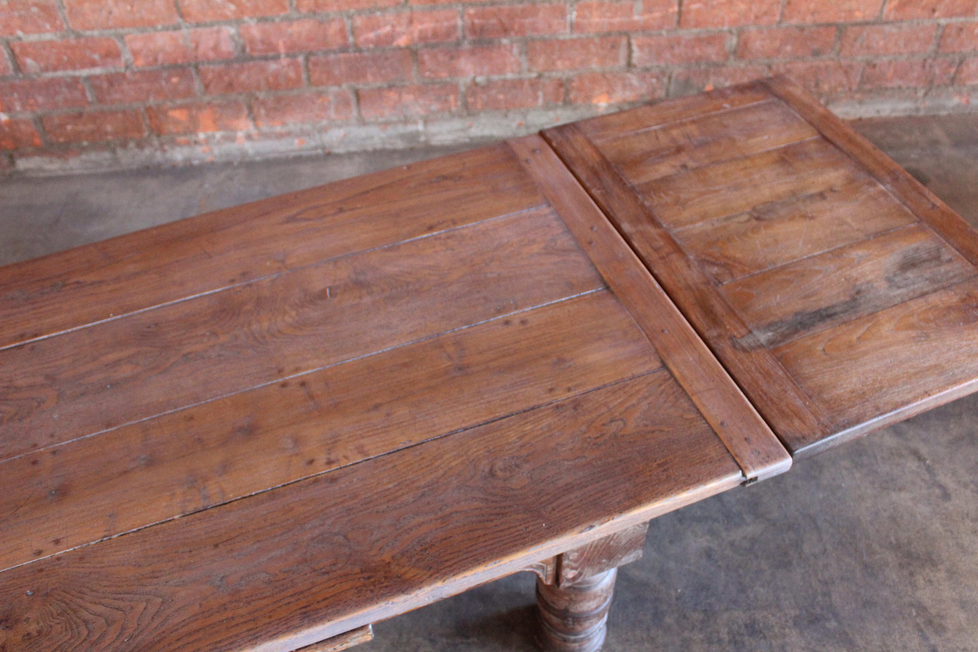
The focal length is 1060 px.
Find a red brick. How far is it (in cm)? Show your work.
Pixel: (67, 55)
Edges: (15, 56), (120, 53)
Apparent span = sqrt((120 - 15)^2 + (56 - 53)^2) = 105 px
Physical span ≈ 22.0 cm
Distance = focal length * physical span / apparent span = 1060 * 22.0 / 105 = 222.1 cm
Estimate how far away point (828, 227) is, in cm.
152.9
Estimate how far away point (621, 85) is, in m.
2.380
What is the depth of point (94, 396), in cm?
139.3
